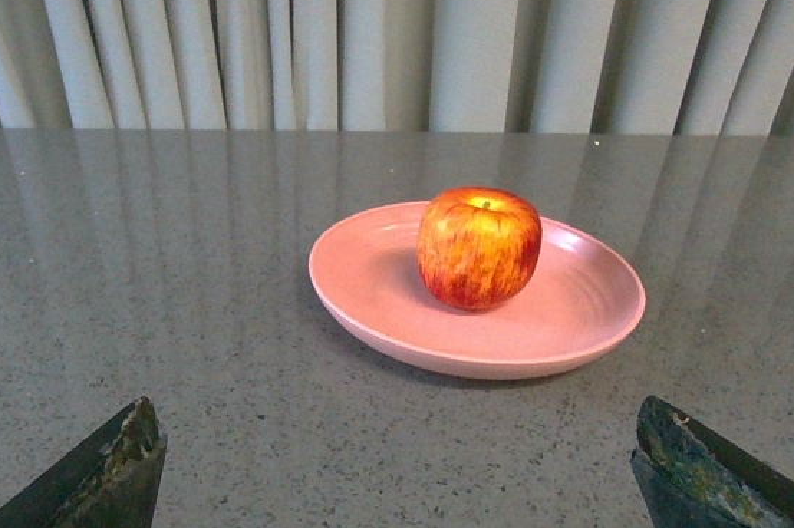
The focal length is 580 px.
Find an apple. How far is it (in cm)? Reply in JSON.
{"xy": [480, 247], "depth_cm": 30.1}
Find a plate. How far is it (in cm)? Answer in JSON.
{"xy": [366, 291], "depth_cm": 35.5}
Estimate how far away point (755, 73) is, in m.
0.68
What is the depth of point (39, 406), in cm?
27.3
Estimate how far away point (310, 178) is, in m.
0.56
